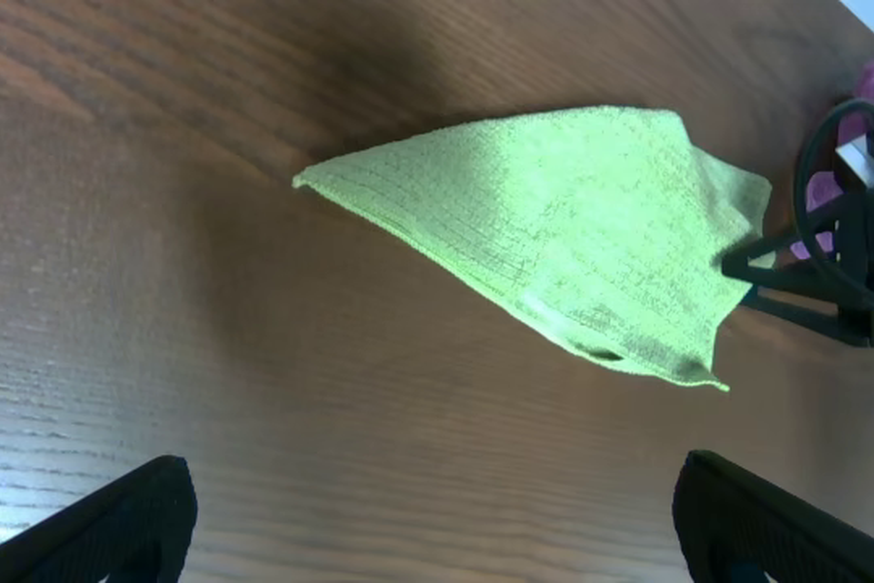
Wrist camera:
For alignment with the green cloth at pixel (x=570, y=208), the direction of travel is right.
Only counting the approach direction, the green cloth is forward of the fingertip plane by twenty-four centimetres.
